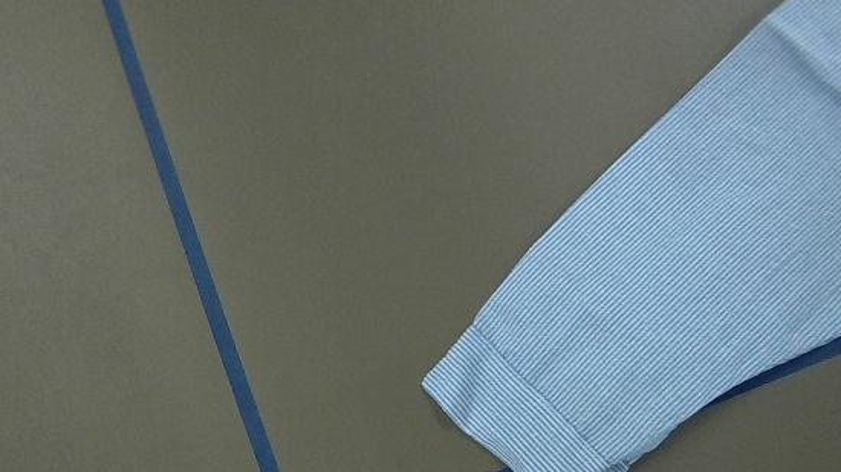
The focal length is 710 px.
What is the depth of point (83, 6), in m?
0.436
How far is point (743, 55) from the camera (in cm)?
40.5
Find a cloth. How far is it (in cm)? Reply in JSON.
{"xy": [800, 196], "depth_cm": 39.3}
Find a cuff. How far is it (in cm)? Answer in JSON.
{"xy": [474, 384], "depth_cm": 39.1}
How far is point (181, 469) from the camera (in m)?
0.398
